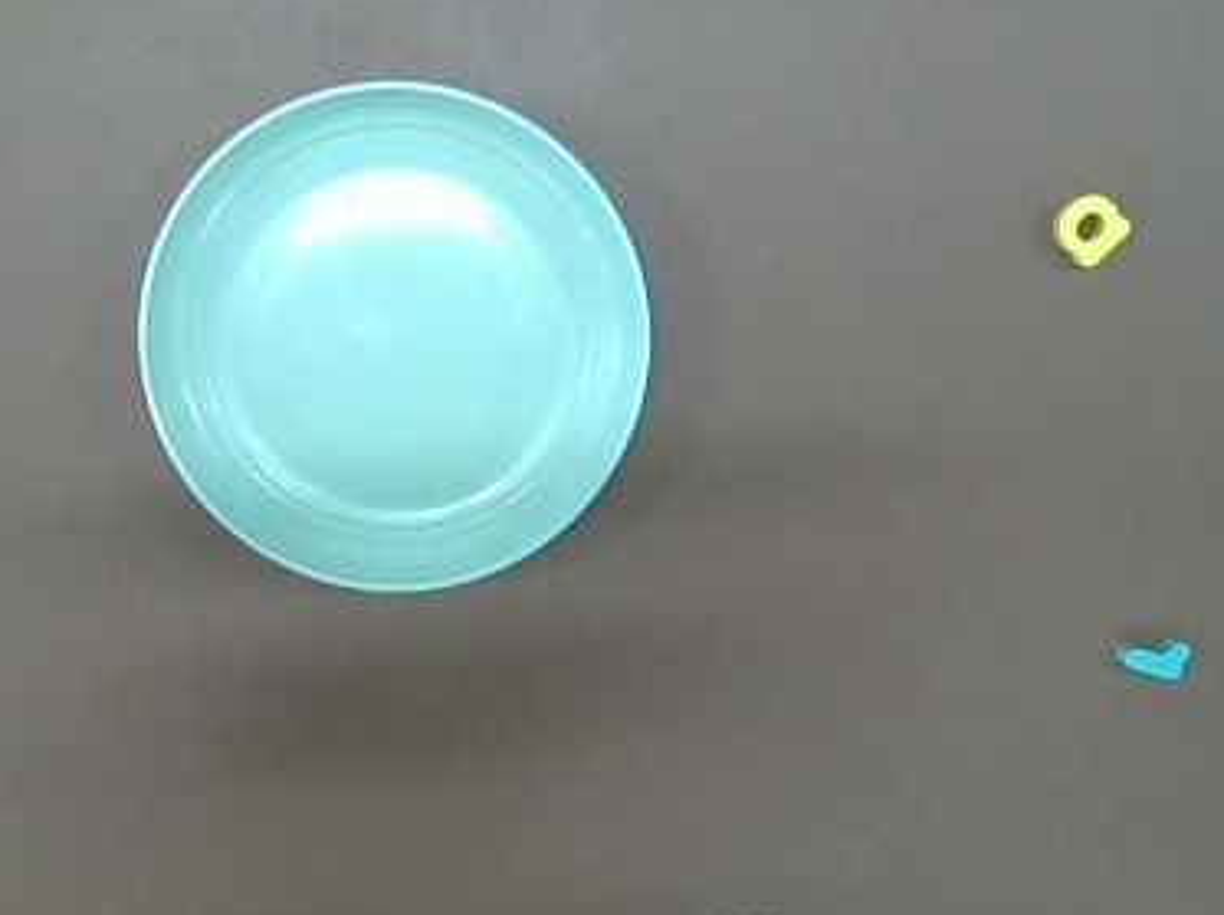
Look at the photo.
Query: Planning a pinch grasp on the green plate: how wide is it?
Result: approximately 19.7 cm
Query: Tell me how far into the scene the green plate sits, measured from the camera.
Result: approximately 51.0 cm
